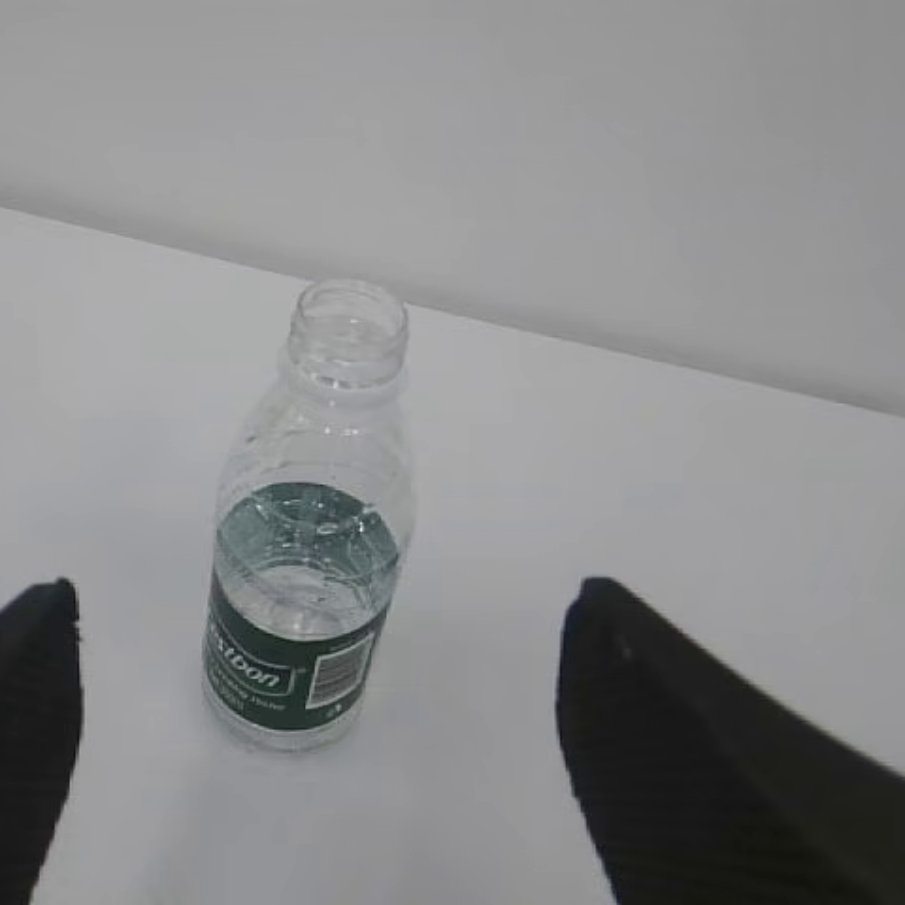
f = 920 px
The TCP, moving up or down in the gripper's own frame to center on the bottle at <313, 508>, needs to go 5.4cm down.
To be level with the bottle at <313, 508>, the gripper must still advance 12.1cm.
